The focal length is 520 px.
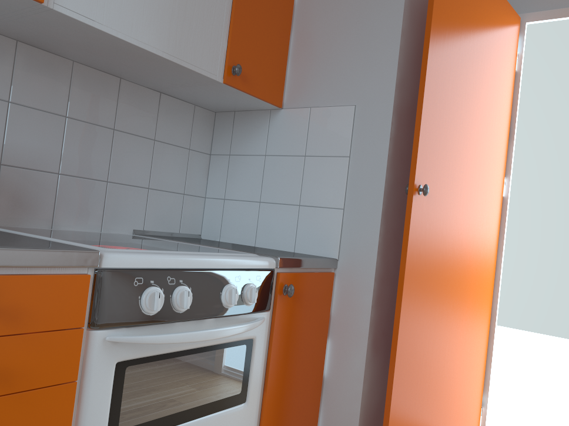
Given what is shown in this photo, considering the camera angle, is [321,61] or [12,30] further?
[321,61]

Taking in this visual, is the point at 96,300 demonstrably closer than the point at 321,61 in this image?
Yes

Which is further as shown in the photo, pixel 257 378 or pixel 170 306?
pixel 257 378

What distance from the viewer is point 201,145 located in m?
2.18

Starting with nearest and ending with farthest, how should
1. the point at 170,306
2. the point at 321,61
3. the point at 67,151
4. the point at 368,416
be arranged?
the point at 170,306 → the point at 67,151 → the point at 368,416 → the point at 321,61

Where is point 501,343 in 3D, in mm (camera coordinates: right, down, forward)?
(4902, 2951, 11882)

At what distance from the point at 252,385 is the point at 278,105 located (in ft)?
3.43

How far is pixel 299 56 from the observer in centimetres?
201

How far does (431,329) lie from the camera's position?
6.13 ft

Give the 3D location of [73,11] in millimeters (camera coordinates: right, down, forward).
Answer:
(-529, -505, 1289)

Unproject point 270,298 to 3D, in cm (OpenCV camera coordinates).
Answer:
(-4, 25, 152)

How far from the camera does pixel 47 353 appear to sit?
956 mm

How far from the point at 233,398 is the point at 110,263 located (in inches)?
23.1

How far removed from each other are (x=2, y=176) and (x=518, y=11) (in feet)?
7.54

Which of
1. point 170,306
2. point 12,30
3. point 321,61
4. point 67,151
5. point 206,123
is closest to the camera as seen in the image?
point 170,306

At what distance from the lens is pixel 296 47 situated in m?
2.03

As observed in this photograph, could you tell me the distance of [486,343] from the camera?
2332mm

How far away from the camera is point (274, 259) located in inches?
61.0

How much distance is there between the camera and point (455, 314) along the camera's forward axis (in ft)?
6.67

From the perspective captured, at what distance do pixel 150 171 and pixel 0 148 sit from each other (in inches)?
22.2

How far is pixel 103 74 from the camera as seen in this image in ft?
5.81

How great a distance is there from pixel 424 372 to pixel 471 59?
1.17 meters

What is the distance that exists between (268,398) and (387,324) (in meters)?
0.55
